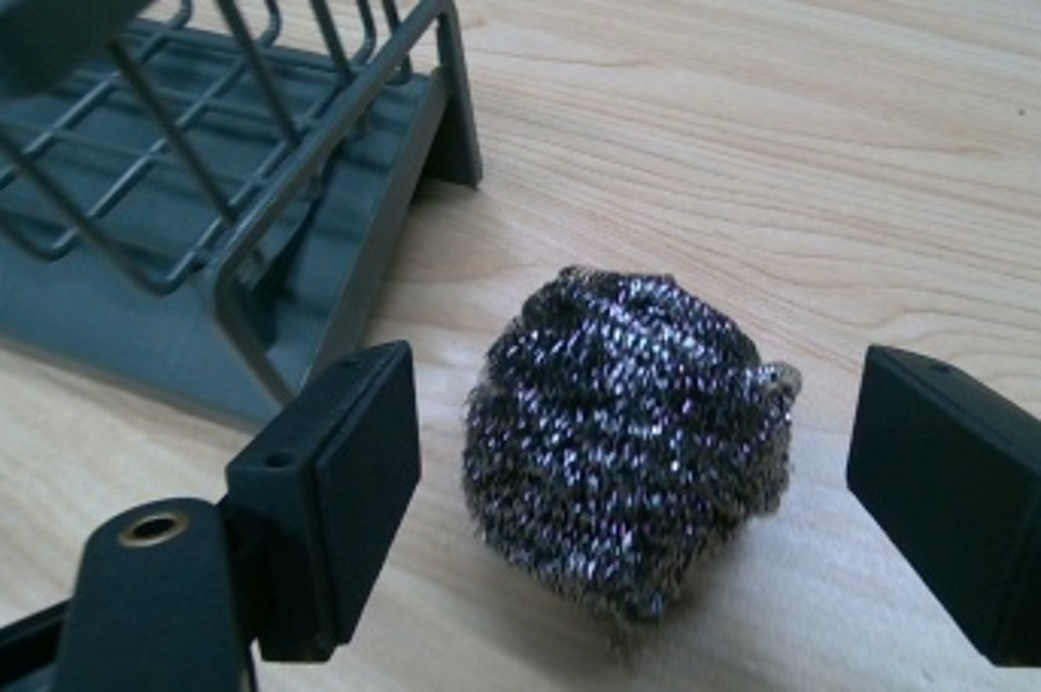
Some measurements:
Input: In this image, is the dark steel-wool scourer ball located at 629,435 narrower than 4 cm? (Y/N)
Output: N
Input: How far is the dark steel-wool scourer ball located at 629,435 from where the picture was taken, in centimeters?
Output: 10.7 cm
